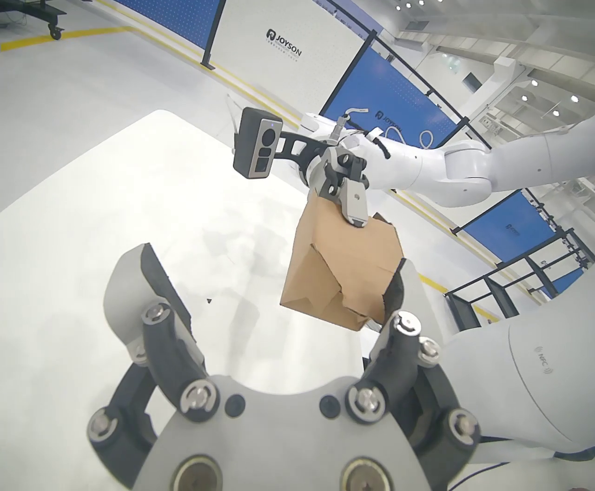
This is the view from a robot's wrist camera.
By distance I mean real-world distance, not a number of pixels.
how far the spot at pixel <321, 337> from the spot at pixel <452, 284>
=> roughly 268.3cm
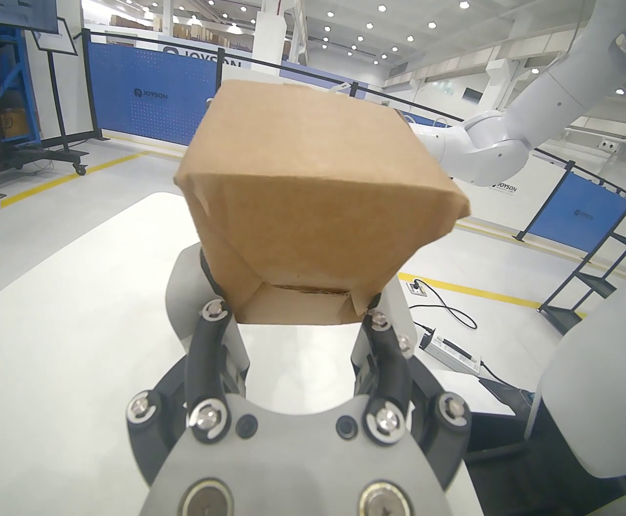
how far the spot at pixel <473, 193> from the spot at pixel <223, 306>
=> roughly 383.7cm
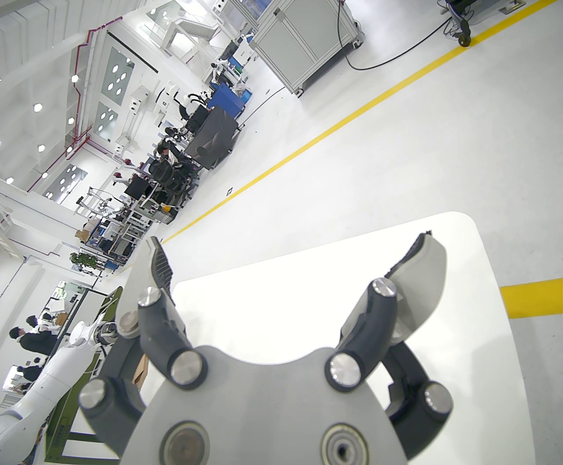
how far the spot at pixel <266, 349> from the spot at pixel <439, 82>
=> roughly 168.5cm
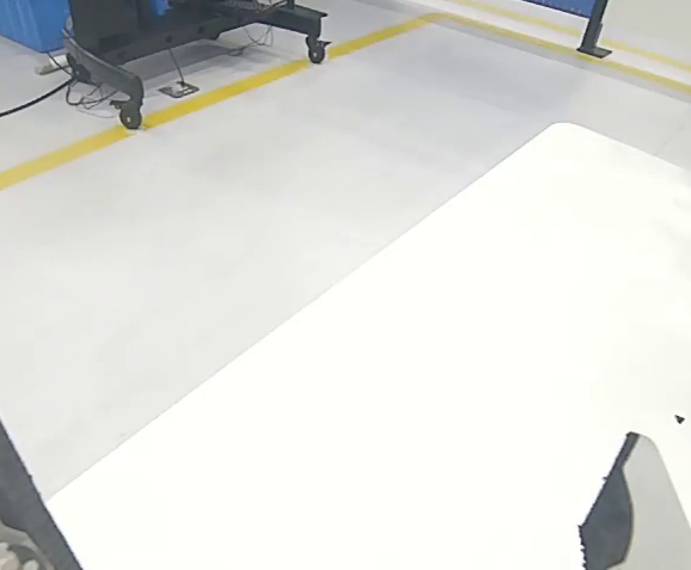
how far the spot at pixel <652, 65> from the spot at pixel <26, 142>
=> roughly 277.6cm
